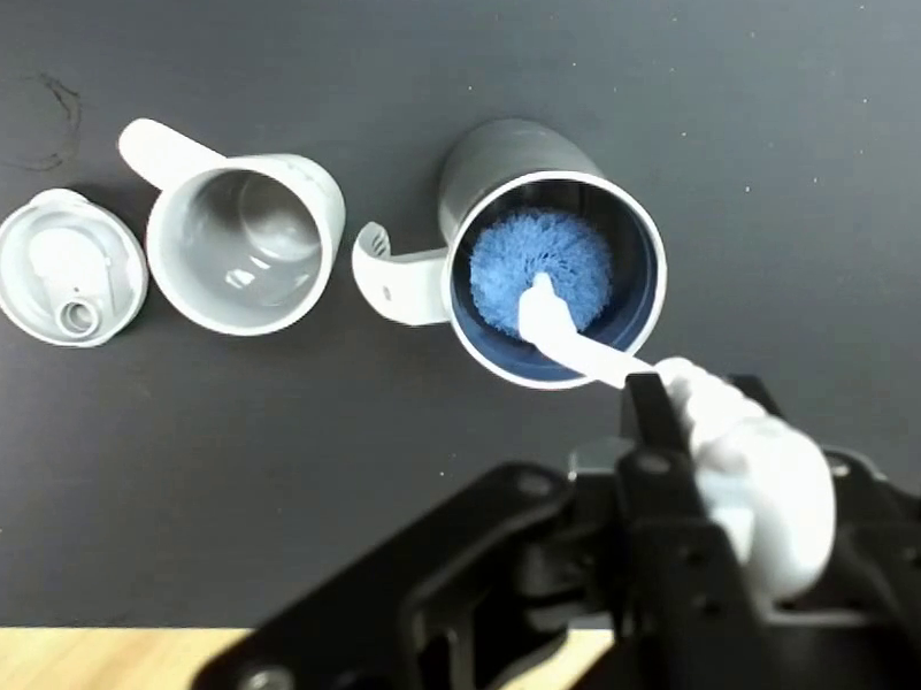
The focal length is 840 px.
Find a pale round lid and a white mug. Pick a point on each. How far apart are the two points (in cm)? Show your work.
Pale round lid: at (67, 262), depth ≈ 50.5 cm
White mug: at (246, 222), depth ≈ 51.4 cm
Gap in the image plane ≈ 10.7 cm
Depth gap = 51.4 - 50.5 = 0.9 cm
Distance = √(gap in the image plane² + depth gap²) = √(10.7² + 0.9²) = 10.7 cm
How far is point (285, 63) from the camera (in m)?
0.50
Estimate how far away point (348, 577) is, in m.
0.10
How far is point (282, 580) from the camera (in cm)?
60.0
